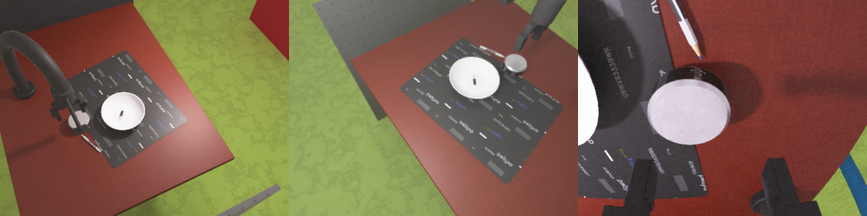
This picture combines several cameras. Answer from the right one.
measured depth of the pencil at (683, 21):
6.6 inches
camera range to the can at (689, 106):
7.5 inches
direct distance pixel (598, 119)–pixel (641, 94):
3.0 inches
camera depth of pixel (848, 112):
10.7 inches
range the pencil at (683, 21) to the can at (689, 106):
3.1 inches
distant one of pixel (598, 119), pixel (852, 32):
pixel (598, 119)
depth to pixel (683, 137):
8.4 inches
